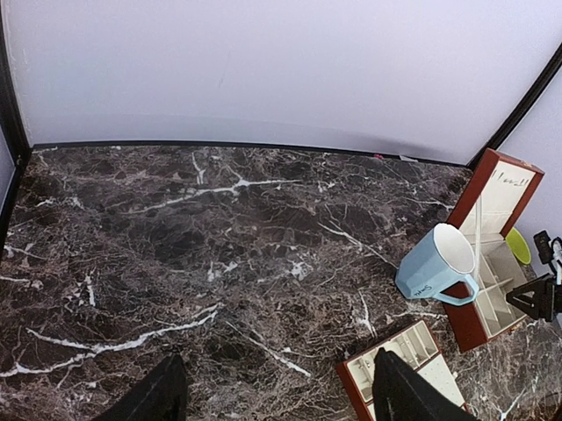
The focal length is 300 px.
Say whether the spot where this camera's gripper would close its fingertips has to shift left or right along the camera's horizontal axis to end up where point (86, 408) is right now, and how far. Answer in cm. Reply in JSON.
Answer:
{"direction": "left", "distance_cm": 19.0}

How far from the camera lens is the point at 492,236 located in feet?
1.662

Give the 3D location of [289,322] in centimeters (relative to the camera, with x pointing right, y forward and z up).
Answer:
(1.9, 34.9, -13.4)

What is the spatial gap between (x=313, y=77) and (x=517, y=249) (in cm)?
63.2

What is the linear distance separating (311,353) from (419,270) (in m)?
0.182

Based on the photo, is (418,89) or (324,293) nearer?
(324,293)

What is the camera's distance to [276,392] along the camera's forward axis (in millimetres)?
290

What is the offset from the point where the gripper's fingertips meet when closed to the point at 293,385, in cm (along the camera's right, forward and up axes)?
(2.0, 20.8, -14.1)

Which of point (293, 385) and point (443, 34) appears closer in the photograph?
point (293, 385)

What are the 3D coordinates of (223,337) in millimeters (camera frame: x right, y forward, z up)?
(-56, 315, -140)

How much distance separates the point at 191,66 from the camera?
1.320ft

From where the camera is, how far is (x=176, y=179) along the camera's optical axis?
43.4cm

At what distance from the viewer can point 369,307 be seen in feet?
1.293

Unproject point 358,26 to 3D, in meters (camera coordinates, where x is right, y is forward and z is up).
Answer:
(0.137, 0.409, 0.298)

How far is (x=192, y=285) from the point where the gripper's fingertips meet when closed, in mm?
270

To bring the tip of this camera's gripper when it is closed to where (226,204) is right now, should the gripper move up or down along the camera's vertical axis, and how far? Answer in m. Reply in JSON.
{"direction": "up", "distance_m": 0.064}

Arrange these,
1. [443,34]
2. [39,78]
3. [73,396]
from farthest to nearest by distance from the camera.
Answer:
[443,34] → [39,78] → [73,396]

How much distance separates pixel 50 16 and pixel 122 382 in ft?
1.501

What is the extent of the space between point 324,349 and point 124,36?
0.488m

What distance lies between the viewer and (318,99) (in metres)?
0.516

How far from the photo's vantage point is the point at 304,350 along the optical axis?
0.331 meters

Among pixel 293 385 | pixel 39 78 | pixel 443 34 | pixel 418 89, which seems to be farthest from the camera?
pixel 418 89

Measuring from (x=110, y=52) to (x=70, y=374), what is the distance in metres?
0.410

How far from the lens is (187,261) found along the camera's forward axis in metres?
0.359

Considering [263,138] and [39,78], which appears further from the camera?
[263,138]

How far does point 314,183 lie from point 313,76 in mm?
185

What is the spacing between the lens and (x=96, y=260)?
31.9 cm
